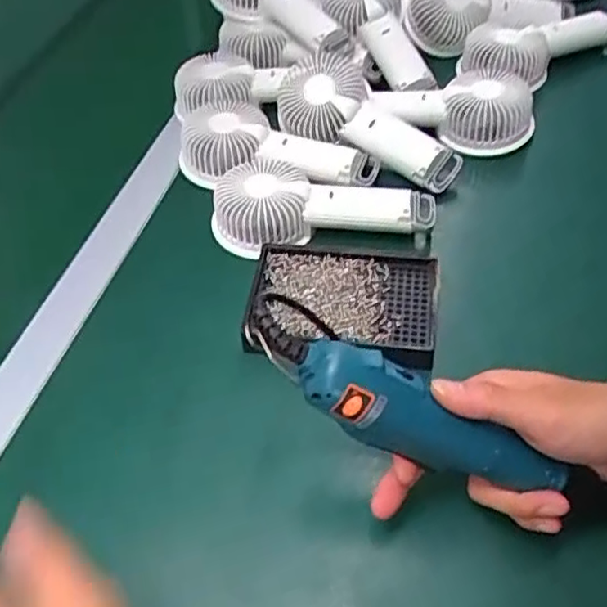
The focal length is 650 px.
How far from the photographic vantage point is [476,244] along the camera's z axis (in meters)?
0.571

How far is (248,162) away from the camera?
0.553 metres

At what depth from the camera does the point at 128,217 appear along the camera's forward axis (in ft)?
1.948

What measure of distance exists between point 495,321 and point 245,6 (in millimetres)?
410

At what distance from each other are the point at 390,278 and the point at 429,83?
0.256 meters

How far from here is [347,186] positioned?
545 mm

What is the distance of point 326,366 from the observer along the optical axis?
32.4cm

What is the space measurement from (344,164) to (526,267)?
0.182 metres

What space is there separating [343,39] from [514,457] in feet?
1.537

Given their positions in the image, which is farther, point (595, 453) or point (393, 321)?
point (393, 321)

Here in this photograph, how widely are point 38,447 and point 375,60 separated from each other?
0.480 m

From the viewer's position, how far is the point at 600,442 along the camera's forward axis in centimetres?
33.2

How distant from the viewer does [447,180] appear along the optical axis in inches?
21.98

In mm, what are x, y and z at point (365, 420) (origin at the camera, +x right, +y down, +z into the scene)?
(31, 60, 329)

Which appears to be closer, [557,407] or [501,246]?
[557,407]

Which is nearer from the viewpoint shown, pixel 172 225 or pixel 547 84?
pixel 172 225

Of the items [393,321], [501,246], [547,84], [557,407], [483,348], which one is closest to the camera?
[557,407]

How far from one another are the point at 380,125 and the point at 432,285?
0.171 meters

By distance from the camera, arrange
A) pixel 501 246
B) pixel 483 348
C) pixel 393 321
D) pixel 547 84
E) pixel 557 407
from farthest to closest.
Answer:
pixel 547 84
pixel 501 246
pixel 483 348
pixel 393 321
pixel 557 407

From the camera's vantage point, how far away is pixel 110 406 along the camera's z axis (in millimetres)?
496

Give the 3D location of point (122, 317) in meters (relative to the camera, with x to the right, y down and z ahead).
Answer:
(-0.144, 0.011, 0.514)

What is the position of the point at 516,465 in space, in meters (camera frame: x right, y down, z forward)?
(0.115, 0.087, 0.349)

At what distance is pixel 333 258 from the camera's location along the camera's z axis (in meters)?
0.504
